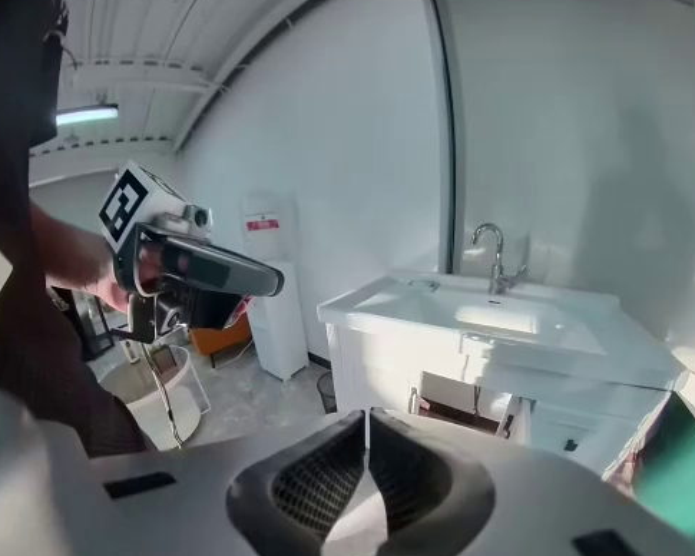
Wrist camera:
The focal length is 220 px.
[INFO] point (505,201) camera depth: 74.5 cm
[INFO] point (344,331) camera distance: 66.2 cm
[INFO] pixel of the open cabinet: (465,399)
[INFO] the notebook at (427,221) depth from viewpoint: no notebook visible
